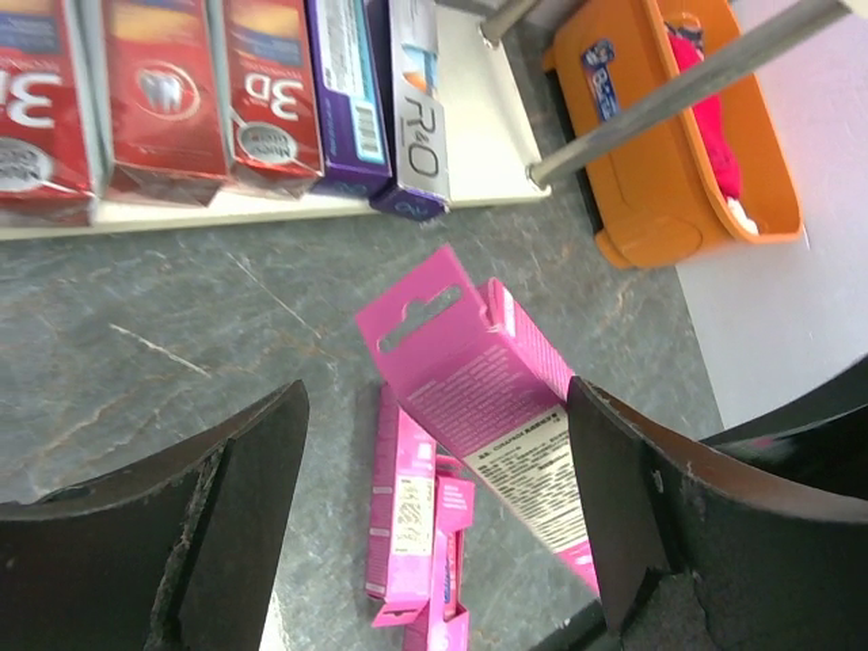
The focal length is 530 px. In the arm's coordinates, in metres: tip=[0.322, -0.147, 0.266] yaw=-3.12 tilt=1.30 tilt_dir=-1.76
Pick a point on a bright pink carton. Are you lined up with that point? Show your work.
Bright pink carton: at (478, 373)
Going straight down, the gripper lands at: (435, 393)
Offset right in the picture ≈ 0.005 m
Offset up in the picture ≈ 0.004 m
Picture right, in the arm's axes = (cos(yaw), sin(yaw)) = (cos(-3.12), sin(-3.12)) = (-1.000, -0.022)
Picture up, in the arm's axes = (-sin(yaw), cos(yaw)) = (0.022, -1.000)
Move = offset right × picture right + offset up × picture up = 0.005 × (-1.000, -0.022) + 0.004 × (0.022, -1.000) = (-0.005, -0.004) m
Goal = tip + move = (0.322, -0.147) + (-0.005, -0.004) = (0.317, -0.151) m
Length of the move = √((-0.005)² + (-0.004)²) = 0.006 m
Lined up (within 0.02 m)? 0.006 < 0.02, so yes
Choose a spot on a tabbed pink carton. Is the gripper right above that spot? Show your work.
Tabbed pink carton: at (441, 629)
Going straight down, the gripper lands at: (435, 393)
Offset right in the picture ≈ 0.171 m
Offset up in the picture ≈ -0.110 m
Picture right, in the arm's axes = (cos(yaw), sin(yaw)) = (cos(-3.12), sin(-3.12)) = (-1.000, -0.022)
Picture up, in the arm's axes = (-sin(yaw), cos(yaw)) = (0.022, -1.000)
Move = offset right × picture right + offset up × picture up = 0.171 × (-1.000, -0.022) + (-0.110) × (0.022, -1.000) = (-0.173, 0.106) m
Goal = tip + move = (0.322, -0.147) + (-0.173, 0.106) = (0.149, -0.041) m
Length of the move = √((-0.173)² + 0.106²) = 0.203 m
Lined up (within 0.02 m)? 0.203 ≥ 0.02, so no
